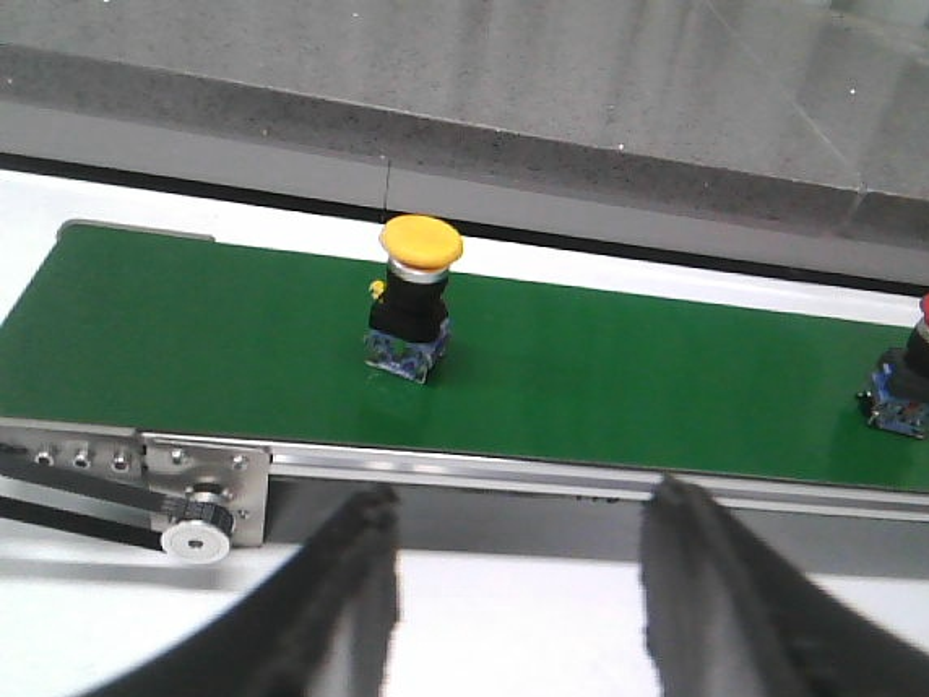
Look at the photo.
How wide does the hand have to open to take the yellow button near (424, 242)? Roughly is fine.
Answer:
About 35 mm
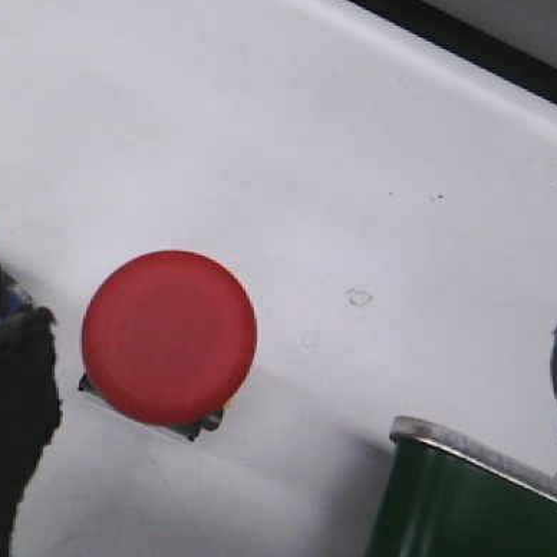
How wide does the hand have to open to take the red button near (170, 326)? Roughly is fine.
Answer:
About 38 mm
